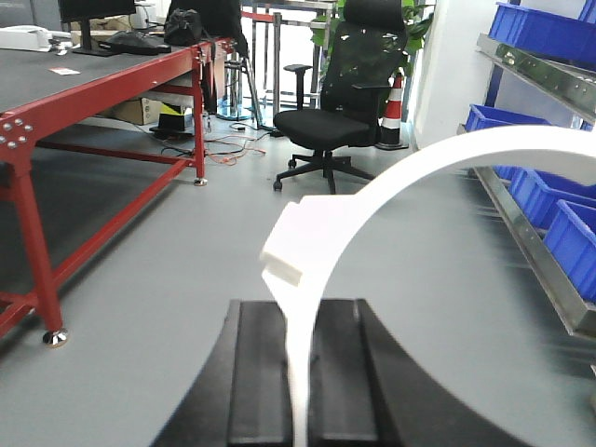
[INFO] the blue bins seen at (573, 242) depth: 1.40 metres
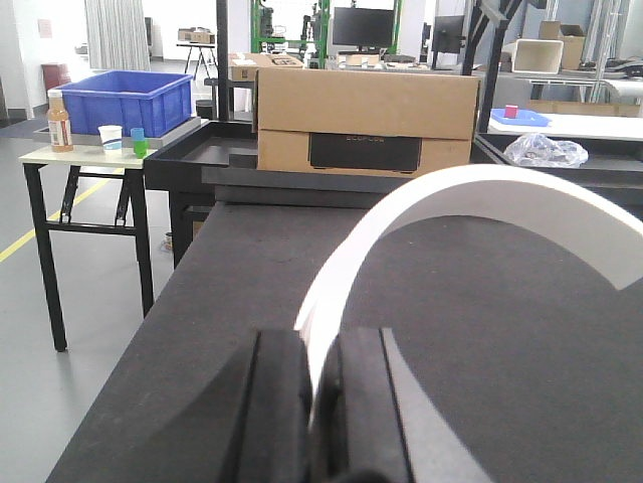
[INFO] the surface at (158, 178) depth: 1.54 metres
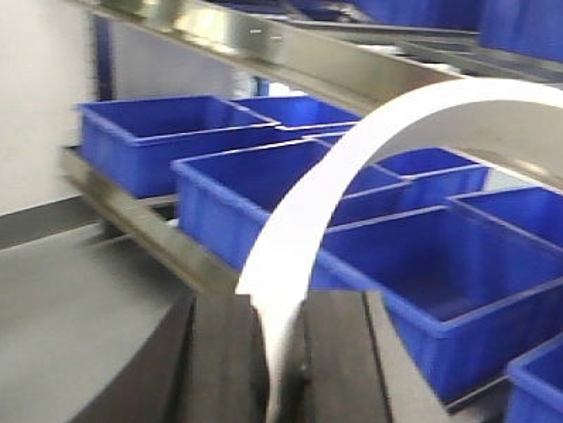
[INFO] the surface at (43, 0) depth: 1.99 metres
